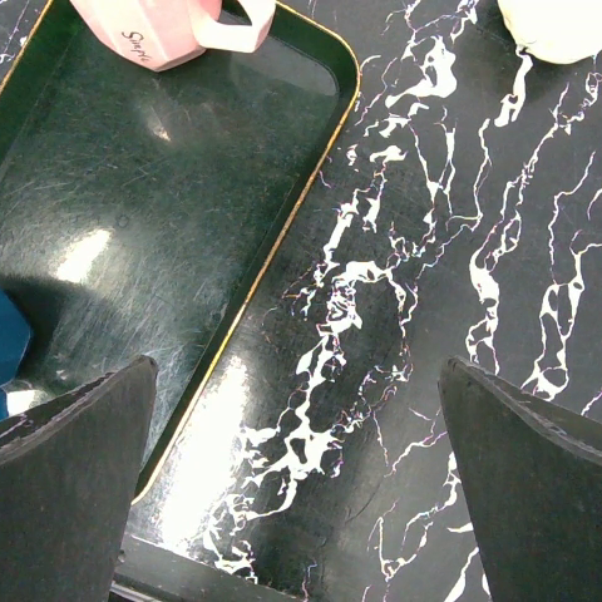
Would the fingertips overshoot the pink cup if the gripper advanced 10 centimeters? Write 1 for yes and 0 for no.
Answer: 0
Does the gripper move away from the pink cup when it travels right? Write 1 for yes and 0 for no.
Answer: 1
